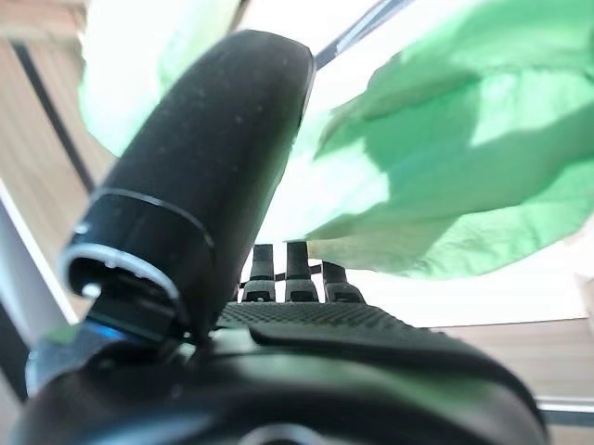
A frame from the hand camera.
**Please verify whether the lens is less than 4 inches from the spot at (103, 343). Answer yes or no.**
Yes

